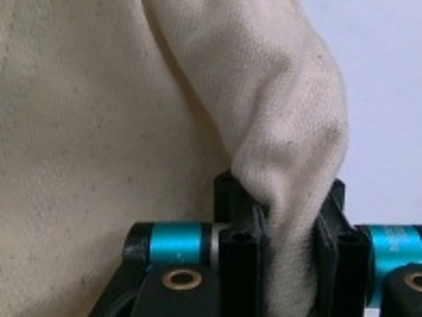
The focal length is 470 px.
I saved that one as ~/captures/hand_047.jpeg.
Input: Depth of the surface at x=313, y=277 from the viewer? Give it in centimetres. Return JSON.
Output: {"value_cm": 8.9}
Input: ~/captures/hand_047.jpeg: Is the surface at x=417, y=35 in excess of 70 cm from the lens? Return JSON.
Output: {"value": false}
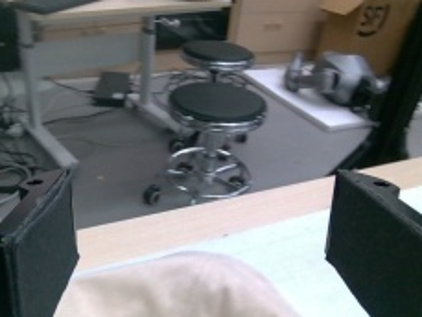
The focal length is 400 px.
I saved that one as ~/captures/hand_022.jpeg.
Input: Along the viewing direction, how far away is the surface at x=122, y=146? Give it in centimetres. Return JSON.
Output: {"value_cm": 185.6}
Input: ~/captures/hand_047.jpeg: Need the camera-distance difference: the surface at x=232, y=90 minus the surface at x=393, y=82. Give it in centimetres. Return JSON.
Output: {"value_cm": -22.3}
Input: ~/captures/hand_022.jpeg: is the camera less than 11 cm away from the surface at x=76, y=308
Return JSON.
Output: {"value": false}
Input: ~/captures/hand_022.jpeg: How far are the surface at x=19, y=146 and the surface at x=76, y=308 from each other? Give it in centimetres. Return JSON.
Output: {"value_cm": 165.1}
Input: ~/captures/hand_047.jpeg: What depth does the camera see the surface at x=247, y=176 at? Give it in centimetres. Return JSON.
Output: {"value_cm": 9.4}
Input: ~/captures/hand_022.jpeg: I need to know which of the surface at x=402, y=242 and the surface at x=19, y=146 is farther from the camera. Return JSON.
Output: {"value": "surface at x=19, y=146"}
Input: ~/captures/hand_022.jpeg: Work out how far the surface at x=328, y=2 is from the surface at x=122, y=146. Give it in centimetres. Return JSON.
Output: {"value_cm": 199.2}
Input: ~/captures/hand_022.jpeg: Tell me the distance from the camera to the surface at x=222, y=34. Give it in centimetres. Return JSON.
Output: {"value_cm": 290.5}
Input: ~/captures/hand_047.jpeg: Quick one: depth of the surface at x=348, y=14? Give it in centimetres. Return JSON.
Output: {"value_cm": 35.6}
